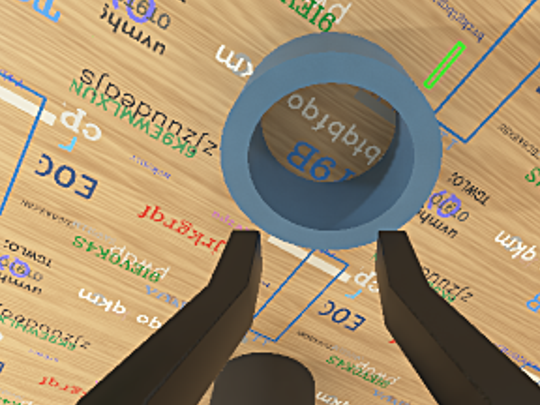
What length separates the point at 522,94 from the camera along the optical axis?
19.3cm

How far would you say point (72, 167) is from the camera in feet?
0.824

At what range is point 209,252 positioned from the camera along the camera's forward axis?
0.910 ft

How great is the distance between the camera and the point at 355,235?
0.647 ft

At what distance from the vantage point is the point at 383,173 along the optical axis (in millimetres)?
211

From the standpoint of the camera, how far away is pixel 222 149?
0.586 feet

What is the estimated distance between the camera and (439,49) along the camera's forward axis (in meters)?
0.186

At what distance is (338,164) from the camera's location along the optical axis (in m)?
0.229

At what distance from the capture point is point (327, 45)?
0.159 meters
